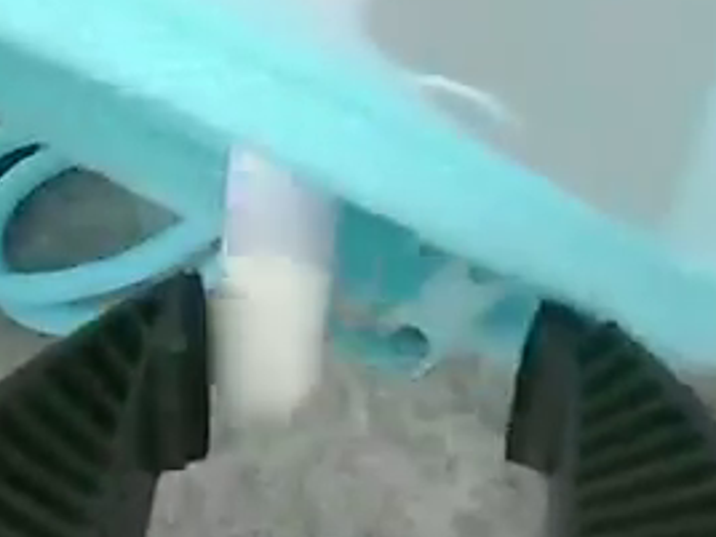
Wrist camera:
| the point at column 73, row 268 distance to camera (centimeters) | 22.2 |
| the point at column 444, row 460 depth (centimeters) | 24.7 |
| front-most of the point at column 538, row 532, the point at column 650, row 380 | point at column 650, row 380 |
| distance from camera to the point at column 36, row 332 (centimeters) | 23.3 |
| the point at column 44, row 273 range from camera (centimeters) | 22.6 |
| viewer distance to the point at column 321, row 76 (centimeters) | 11.4 |
